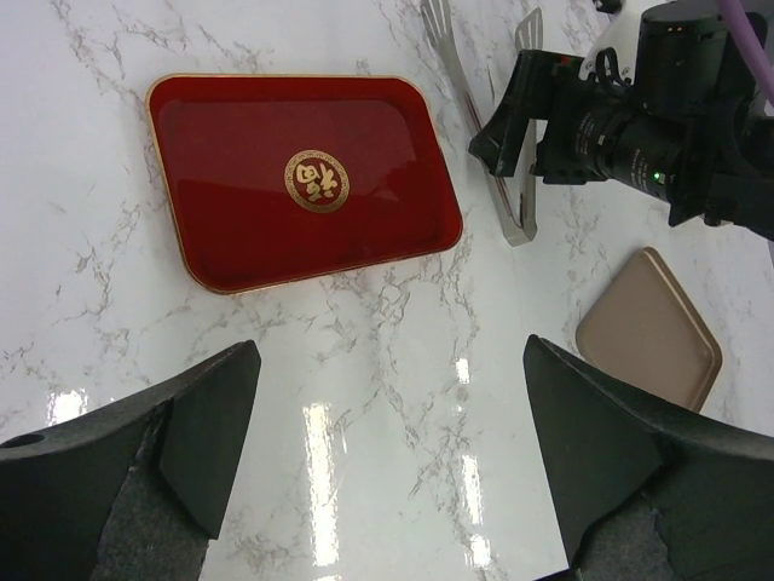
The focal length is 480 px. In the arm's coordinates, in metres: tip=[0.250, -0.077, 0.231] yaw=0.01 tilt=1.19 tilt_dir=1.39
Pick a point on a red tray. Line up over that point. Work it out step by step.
Red tray: pixel (302, 182)
Spot straight below the gripper: (258, 390)
Error right in the picture ≈ 0.022 m
Error up in the picture ≈ 0.168 m
Picture right, in the arm's axes = (cos(yaw), sin(yaw)) = (cos(0.01), sin(0.01)) = (1.000, 0.010)
Picture up, in the arm's axes = (-sin(yaw), cos(yaw)) = (-0.010, 1.000)
Move = error right × picture right + error up × picture up = 0.022 × (1.000, 0.010) + 0.168 × (-0.010, 1.000) = (0.020, 0.168) m
Goal = tip + move = (0.250, -0.077) + (0.020, 0.168) = (0.270, 0.091) m
Length of the move = √(0.020² + 0.168²) = 0.169 m
Lined up before the move (within 0.02 m)? 0.169 ≥ 0.02, so no
